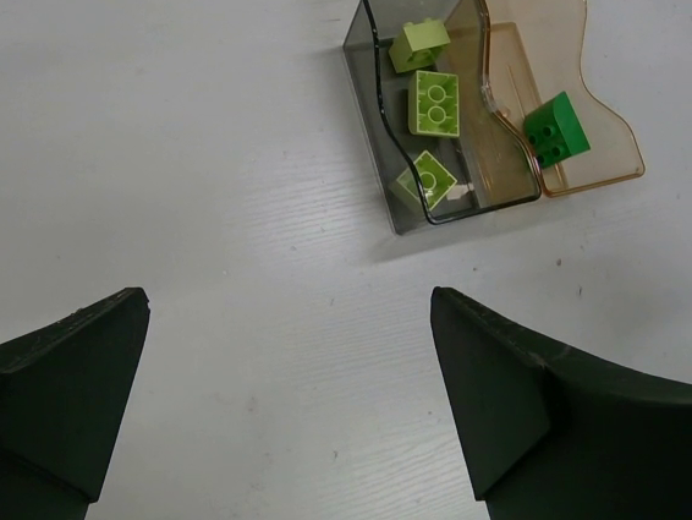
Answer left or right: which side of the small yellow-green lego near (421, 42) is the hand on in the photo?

Left

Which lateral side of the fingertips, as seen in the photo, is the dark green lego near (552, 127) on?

Right

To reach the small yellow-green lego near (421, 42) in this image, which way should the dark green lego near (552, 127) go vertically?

Up

